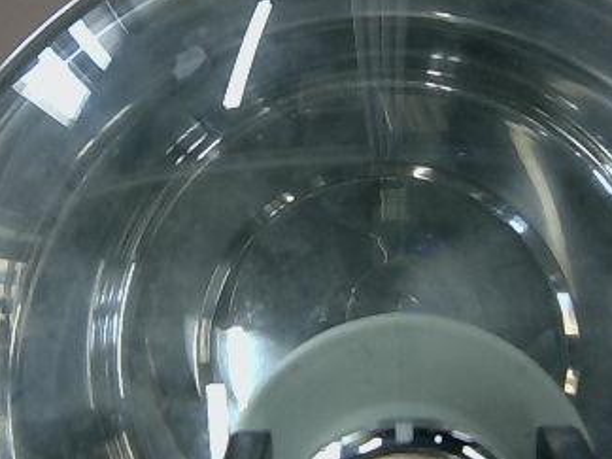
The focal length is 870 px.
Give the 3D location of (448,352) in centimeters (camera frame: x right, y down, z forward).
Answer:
(2.6, 2.3, 16.3)

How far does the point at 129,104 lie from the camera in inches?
8.71

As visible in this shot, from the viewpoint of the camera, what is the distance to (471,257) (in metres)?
0.241

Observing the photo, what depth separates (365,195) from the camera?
24.5 centimetres

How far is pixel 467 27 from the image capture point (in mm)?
214

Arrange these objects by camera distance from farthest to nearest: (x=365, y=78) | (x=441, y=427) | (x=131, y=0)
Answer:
(x=365, y=78) > (x=131, y=0) > (x=441, y=427)

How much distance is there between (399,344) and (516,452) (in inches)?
1.09

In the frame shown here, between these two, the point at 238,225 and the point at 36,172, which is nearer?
the point at 36,172

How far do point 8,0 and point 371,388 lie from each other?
28.1 cm

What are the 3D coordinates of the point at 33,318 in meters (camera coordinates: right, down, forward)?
(-0.070, 0.022, 0.230)

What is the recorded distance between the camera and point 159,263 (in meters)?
0.244

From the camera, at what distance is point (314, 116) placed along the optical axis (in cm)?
23.6

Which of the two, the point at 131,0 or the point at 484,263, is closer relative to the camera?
the point at 131,0

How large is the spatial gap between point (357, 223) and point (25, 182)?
0.089 m

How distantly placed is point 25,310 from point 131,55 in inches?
2.78

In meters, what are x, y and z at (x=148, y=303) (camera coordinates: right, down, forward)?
(-0.043, 0.020, 0.245)

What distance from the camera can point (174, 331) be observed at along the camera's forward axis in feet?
0.812

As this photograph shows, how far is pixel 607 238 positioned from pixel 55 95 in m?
0.145

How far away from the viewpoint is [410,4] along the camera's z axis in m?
0.212

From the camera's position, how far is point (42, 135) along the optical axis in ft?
0.702

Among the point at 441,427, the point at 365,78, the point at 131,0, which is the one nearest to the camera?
the point at 441,427

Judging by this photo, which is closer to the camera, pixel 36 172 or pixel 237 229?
pixel 36 172
